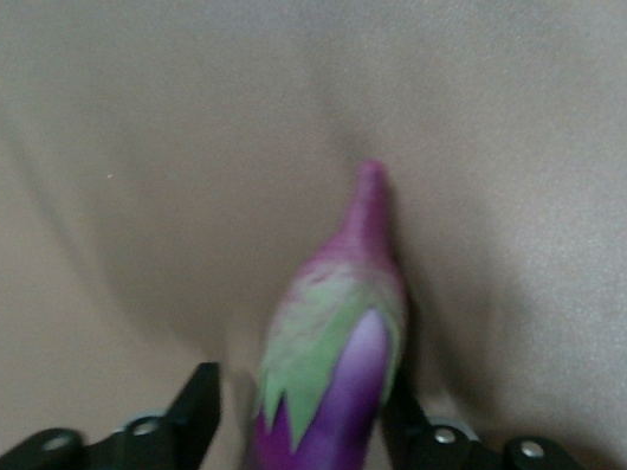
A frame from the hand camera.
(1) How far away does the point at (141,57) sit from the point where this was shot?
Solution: The camera is separated from the point at (141,57) by 14.9 centimeters.
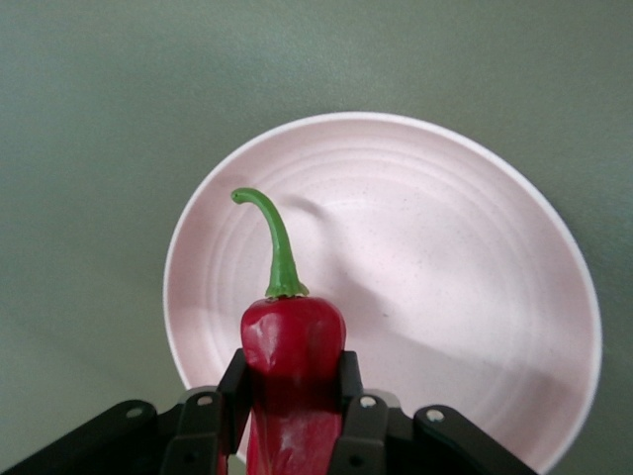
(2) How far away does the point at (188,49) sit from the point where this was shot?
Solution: The camera is separated from the point at (188,49) by 19.7 centimeters.
